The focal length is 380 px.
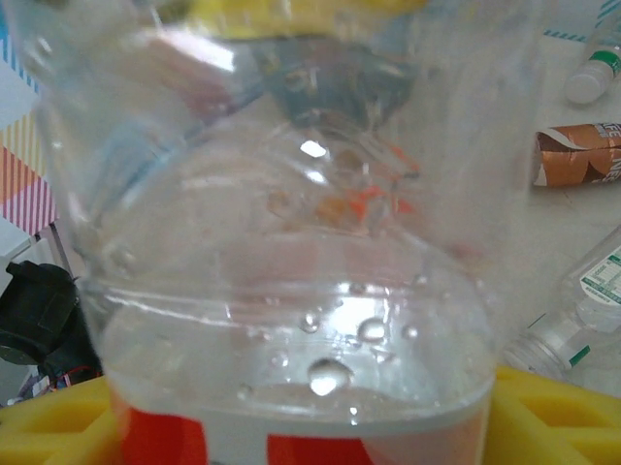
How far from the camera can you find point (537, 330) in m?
0.298

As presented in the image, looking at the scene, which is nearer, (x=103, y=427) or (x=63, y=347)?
(x=103, y=427)

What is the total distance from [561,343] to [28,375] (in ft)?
1.927

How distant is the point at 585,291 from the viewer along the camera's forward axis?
285mm

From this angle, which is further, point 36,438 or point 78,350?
point 78,350

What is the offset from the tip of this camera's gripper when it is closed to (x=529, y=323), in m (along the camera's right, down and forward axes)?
(0.197, 0.044, 0.243)

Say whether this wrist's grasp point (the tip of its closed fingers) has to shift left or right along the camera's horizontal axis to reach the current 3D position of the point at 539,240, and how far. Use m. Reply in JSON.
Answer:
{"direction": "right", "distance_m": 0.232}

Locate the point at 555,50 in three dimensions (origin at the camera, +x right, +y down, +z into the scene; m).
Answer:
(0.354, -0.260, 0.535)

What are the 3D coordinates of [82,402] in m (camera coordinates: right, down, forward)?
(-0.041, 0.031, 0.070)

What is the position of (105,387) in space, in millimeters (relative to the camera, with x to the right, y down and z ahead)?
(-39, 30, 74)

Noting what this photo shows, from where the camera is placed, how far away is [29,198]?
62.1 cm

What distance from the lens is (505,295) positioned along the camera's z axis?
1.168 feet

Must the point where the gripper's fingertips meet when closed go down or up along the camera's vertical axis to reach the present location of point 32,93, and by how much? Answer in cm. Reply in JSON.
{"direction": "up", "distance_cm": 24.0}

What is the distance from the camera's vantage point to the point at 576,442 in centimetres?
5.7

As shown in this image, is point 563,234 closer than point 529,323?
No

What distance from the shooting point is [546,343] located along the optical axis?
0.290 metres

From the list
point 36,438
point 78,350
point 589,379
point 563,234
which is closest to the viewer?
point 36,438

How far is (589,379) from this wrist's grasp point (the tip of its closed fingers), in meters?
0.314

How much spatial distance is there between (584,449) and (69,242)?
2.285 ft

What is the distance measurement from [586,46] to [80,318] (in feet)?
2.426

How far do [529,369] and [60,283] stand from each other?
435 millimetres

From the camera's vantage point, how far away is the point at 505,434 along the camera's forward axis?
0.208ft

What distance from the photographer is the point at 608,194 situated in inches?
15.15

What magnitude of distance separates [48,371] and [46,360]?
32 millimetres

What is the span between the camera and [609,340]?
31.0 cm

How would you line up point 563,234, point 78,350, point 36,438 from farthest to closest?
point 78,350 > point 563,234 > point 36,438

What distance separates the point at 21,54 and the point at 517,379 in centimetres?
67.2
